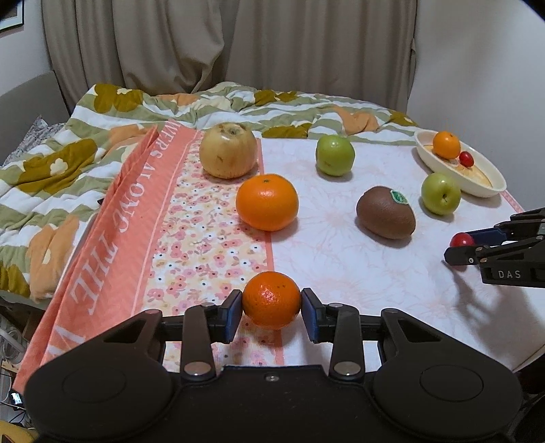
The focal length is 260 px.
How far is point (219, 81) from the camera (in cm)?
122.7
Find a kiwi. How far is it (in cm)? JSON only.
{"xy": [386, 212], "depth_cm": 22.2}
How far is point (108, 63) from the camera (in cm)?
94.2
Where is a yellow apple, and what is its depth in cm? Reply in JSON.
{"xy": [228, 155], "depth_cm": 27.1}
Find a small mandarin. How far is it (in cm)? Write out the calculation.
Position in the image: (271, 300)
Opposite edges: (267, 329), (275, 271)
Apparent size = √((275 − 267)² + (329 − 271)²) = 59 px
Actual size ≈ 3.4 cm
Distance = focal length × actual size ÷ apparent size = 260 × 3.4 ÷ 59 = 15.0 cm
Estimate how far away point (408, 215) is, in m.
0.221
